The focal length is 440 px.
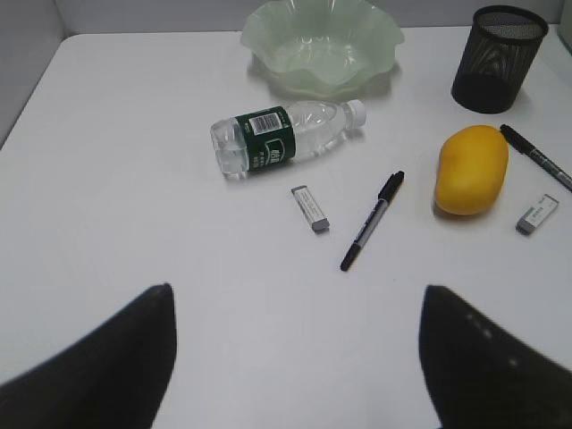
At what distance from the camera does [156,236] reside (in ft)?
1.40

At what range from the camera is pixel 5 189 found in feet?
1.54

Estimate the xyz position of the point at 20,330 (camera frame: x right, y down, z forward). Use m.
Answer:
(-0.218, 0.108, 0.364)

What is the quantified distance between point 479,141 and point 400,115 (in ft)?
0.43

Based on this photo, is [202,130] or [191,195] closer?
[191,195]

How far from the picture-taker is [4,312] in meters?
0.38

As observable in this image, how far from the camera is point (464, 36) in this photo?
67.4 centimetres

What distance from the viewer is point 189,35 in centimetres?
68.3

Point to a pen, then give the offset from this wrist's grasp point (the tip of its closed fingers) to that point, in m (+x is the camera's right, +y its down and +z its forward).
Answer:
(372,220), offset (0.082, -0.011, 0.310)

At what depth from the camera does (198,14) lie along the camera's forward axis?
2.211ft

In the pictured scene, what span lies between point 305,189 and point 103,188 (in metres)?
0.21

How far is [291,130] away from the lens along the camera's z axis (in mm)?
457

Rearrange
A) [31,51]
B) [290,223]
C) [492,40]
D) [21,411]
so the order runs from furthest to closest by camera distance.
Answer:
[31,51]
[492,40]
[290,223]
[21,411]

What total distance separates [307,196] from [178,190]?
0.453 feet

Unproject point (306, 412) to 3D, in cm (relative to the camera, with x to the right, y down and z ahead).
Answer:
(1.4, 15.6, 32.3)

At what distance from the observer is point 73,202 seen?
456 mm

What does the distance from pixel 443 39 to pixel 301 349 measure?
52.9cm

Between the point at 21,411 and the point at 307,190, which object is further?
the point at 307,190
